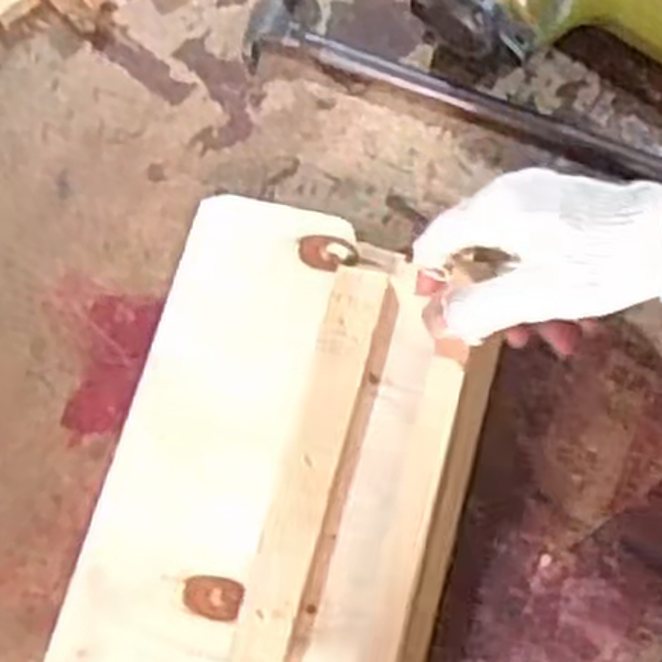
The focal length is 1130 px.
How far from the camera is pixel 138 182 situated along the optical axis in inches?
26.24

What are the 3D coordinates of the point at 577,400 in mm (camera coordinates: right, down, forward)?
(135, 37, 612)

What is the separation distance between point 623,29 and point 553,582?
1.014 feet

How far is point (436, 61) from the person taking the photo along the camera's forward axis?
65.9 centimetres

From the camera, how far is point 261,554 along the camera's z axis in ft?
1.934

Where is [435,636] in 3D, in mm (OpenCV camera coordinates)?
(55, 156, 590)

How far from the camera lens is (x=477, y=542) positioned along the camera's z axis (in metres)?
0.599

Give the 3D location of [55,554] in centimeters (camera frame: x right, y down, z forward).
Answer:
(-14.3, 11.6, 61.7)

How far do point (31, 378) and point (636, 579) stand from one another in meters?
0.342

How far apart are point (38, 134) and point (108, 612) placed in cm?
27.7

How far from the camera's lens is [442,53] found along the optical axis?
2.159 feet

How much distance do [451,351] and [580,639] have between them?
0.533 feet

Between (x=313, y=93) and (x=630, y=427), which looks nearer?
(x=630, y=427)

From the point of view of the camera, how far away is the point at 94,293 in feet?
2.137

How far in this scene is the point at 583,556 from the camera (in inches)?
23.36

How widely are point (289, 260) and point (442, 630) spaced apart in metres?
0.214

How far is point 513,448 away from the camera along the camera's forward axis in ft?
1.997

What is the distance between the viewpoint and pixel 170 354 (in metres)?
0.628

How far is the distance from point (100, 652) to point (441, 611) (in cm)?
17.2
